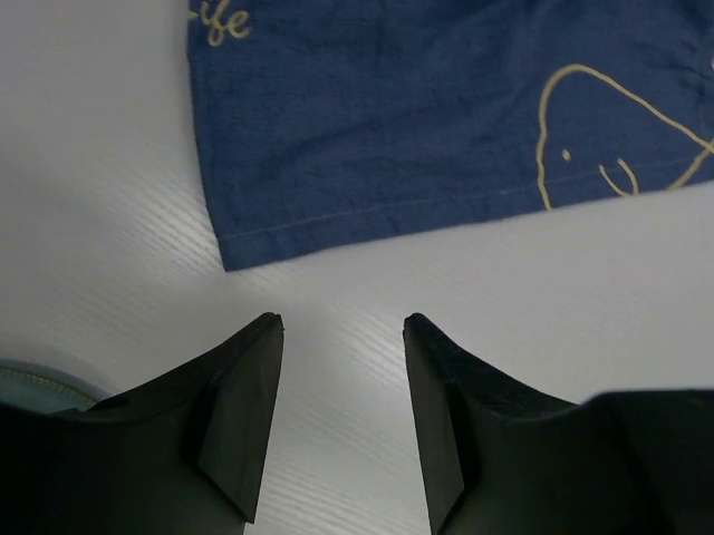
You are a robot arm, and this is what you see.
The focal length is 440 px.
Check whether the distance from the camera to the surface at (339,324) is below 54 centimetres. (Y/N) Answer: Y
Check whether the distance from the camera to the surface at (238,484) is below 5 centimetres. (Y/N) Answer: N
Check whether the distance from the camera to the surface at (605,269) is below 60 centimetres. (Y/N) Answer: Y
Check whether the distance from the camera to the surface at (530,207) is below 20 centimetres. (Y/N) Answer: N
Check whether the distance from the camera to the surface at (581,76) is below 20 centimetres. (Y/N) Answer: N
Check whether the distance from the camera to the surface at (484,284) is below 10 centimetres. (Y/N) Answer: N
